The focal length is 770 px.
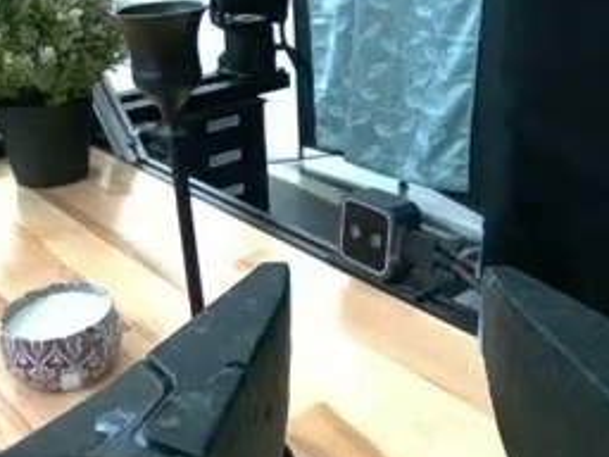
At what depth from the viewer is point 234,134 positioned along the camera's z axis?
3.109ft

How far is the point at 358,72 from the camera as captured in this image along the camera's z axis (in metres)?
2.855

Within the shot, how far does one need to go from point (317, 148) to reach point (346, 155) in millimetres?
170

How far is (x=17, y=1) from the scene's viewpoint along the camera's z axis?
0.590 meters

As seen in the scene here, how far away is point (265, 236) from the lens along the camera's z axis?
0.588 m

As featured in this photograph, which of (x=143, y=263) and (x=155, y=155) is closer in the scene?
(x=143, y=263)

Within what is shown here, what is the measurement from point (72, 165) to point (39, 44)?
0.442 ft

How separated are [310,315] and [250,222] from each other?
15.1 centimetres

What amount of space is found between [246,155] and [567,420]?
907mm

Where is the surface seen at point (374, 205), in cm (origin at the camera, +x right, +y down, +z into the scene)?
(4.6, -1.5, 49.8)

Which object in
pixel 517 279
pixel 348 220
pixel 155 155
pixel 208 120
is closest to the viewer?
pixel 517 279

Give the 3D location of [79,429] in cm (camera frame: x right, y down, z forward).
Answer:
(-1.8, 1.6, 6.4)

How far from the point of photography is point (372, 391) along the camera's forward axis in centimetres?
40.8

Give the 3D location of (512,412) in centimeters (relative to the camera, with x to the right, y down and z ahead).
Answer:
(2.5, 2.2, 9.4)

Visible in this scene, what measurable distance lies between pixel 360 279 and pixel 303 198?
83.64 inches

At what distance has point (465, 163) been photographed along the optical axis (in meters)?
2.690

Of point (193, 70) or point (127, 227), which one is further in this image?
point (127, 227)

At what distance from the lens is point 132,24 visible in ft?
0.835

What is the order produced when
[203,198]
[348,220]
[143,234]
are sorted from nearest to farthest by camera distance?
1. [348,220]
2. [143,234]
3. [203,198]

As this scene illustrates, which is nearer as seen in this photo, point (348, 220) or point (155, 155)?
point (348, 220)

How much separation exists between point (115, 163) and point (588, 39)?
449 mm

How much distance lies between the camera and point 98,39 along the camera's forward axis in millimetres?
615

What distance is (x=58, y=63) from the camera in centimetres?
60.8
